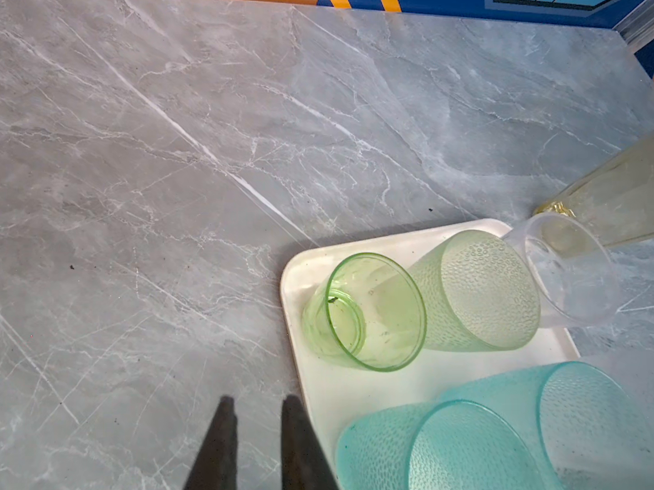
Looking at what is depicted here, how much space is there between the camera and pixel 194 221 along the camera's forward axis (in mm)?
319

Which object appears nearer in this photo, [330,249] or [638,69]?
[330,249]

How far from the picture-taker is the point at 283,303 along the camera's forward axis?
0.315 meters

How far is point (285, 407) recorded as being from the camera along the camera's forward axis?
91 mm

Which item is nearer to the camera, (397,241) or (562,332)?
(397,241)

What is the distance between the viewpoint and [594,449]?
0.814 ft

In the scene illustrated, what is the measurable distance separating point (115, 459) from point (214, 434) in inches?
9.04

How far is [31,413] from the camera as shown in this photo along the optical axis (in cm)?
23.5

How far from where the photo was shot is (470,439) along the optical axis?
22.1 centimetres

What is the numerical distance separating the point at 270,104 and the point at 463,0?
38.0cm

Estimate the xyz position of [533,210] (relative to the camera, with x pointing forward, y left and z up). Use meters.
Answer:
(0.476, -0.230, 0.041)

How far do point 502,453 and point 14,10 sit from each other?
1.730ft

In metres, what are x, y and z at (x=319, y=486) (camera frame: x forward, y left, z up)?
(0.070, 0.002, -0.039)

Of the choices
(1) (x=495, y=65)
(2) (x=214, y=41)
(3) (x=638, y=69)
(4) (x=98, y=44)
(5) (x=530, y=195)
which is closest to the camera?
(4) (x=98, y=44)

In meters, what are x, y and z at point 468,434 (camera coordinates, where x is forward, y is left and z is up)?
(0.221, -0.070, -0.090)

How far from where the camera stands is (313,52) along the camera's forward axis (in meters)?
0.440

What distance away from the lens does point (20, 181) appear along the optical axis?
0.891 feet

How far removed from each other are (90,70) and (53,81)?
0.036 m

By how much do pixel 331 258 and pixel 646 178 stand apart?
0.875ft

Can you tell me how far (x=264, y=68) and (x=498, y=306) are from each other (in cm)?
31.6

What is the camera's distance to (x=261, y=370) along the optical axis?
0.303m

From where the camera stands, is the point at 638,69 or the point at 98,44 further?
the point at 638,69

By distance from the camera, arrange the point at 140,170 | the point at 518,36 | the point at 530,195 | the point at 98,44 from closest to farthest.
the point at 140,170 → the point at 98,44 → the point at 530,195 → the point at 518,36
